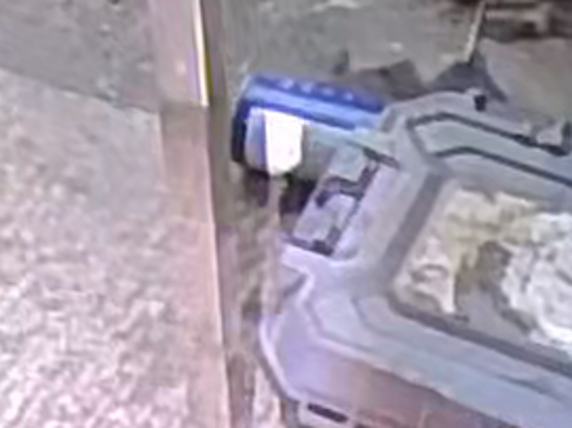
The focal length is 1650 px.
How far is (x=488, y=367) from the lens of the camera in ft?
2.870

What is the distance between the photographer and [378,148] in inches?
37.84

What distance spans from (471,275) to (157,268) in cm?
26.6

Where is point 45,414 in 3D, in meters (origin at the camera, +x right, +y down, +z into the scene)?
(-0.146, 0.122, 1.014)

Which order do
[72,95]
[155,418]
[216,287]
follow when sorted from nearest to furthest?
[216,287], [155,418], [72,95]

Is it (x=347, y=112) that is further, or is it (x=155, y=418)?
(x=347, y=112)

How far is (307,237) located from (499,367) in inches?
5.44

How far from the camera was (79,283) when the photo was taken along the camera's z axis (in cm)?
109.0

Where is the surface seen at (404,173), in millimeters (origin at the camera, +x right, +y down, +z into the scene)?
(68, -23, 952)

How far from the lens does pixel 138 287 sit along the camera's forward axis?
1086 mm

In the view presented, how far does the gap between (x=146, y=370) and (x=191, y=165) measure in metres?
0.263

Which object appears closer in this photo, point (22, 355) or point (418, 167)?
point (418, 167)

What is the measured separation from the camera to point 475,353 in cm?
87.9

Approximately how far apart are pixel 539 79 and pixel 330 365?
0.375 meters

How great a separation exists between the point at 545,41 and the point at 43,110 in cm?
37.0

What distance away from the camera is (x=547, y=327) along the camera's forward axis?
0.881 m

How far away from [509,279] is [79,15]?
509 millimetres

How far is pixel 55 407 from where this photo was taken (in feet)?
3.335

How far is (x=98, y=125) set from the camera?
47.32 inches

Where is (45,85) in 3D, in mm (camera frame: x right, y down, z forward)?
(-174, -93, 1230)

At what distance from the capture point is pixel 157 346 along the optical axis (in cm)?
104.8

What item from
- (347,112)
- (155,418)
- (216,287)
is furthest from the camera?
(347,112)
